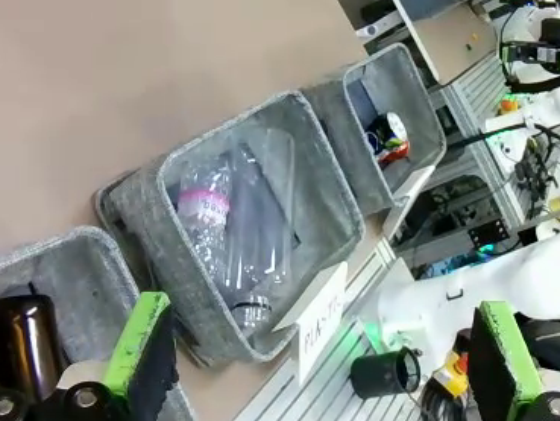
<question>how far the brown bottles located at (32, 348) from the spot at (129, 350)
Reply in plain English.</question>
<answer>The 3D distance between the brown bottles located at (32, 348) and the spot at (129, 350) comes to 0.336 m.</answer>
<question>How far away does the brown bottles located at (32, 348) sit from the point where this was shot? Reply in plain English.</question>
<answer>The camera is separated from the brown bottles located at (32, 348) by 0.399 m.</answer>
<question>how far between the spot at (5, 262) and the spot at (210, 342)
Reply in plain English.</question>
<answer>The distance from the spot at (5, 262) to the spot at (210, 342) is 0.229 m.</answer>
